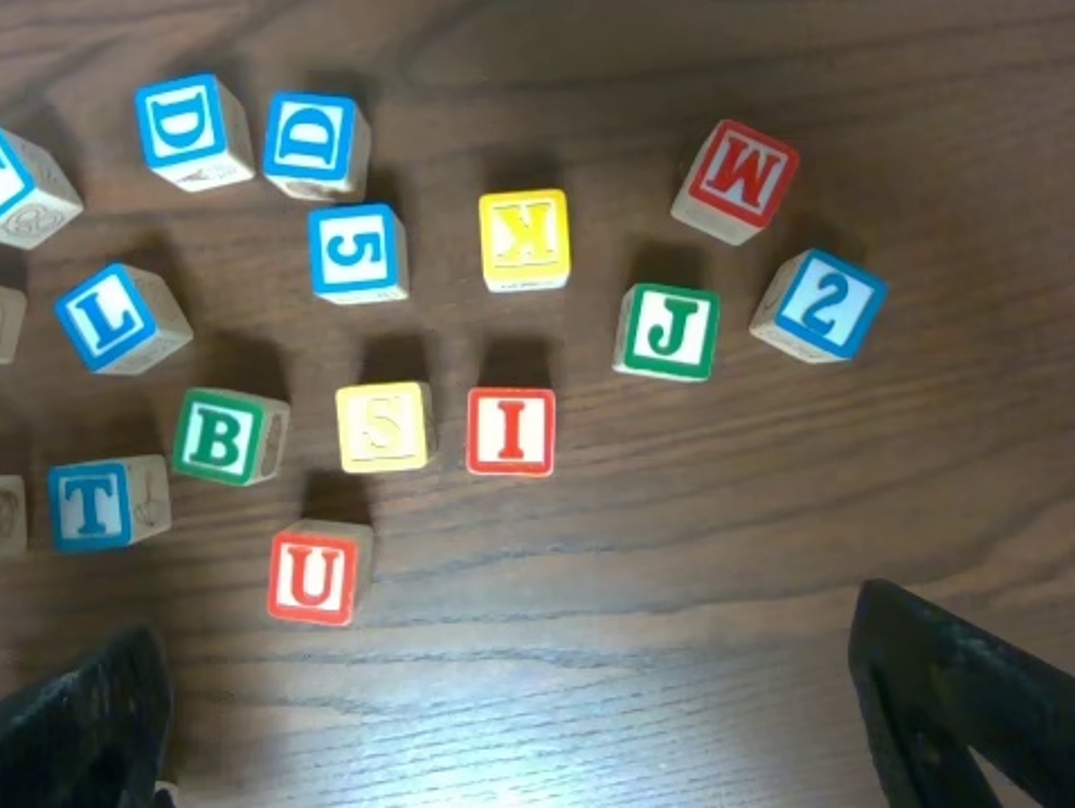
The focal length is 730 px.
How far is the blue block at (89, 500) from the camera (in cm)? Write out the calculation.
Physical span: about 3.1 cm
Edge pixels: (86, 464), (95, 549)
Apparent span = sqrt((95 - 86)^2 + (549 - 464)^2) = 85 px
Distance = focal length * physical span / apparent span = 730 * 3.1 / 85 = 26.6 cm
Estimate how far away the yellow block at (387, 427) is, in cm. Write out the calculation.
Physical span: about 3.0 cm
Edge pixels: (340, 431), (425, 424)
Apparent span = sqrt((425 - 340)^2 + (431 - 424)^2) = 85 px
Distance = focal length * physical span / apparent span = 730 * 3.0 / 85 = 25.8 cm
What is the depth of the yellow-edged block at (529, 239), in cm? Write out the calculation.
Physical span: about 3.0 cm
Edge pixels: (481, 244), (566, 237)
Apparent span = sqrt((566 - 481)^2 + (244 - 237)^2) = 85 px
Distance = focal length * physical span / apparent span = 730 * 3.0 / 85 = 25.8 cm
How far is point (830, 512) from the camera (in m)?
0.28
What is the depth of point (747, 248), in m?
0.28
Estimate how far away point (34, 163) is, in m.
0.28
